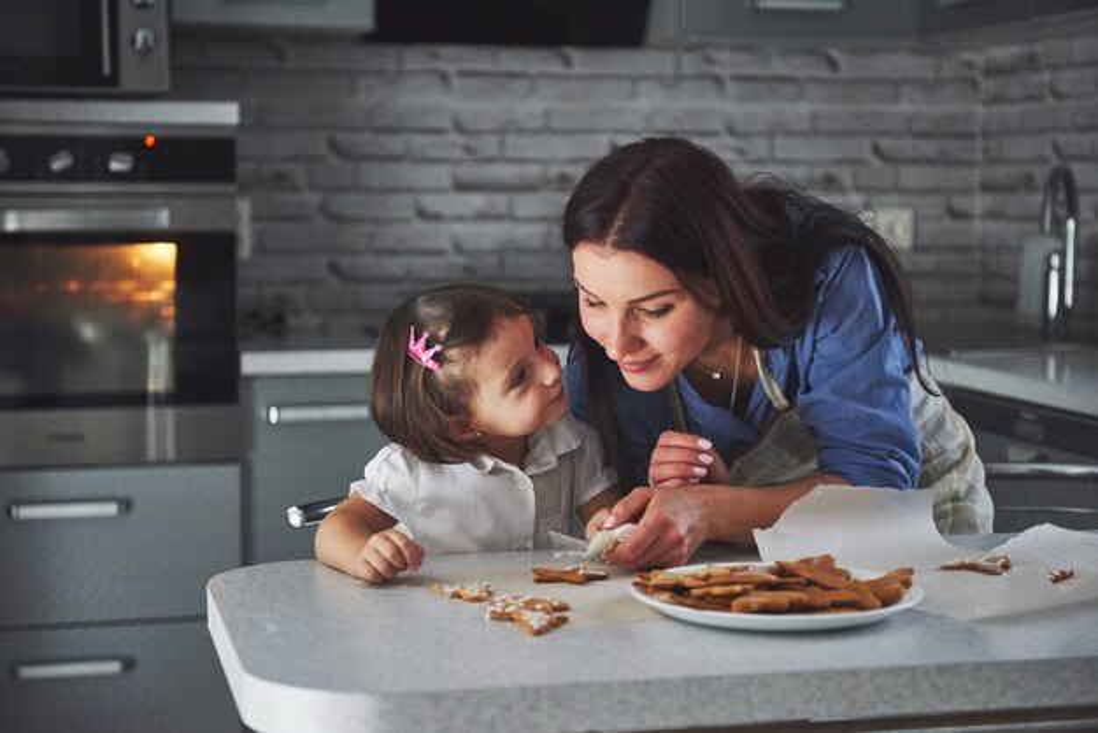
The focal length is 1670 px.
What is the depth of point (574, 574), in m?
1.55
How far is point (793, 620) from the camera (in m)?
1.32
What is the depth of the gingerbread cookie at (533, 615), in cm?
139.3
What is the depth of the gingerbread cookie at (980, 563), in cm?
158.2
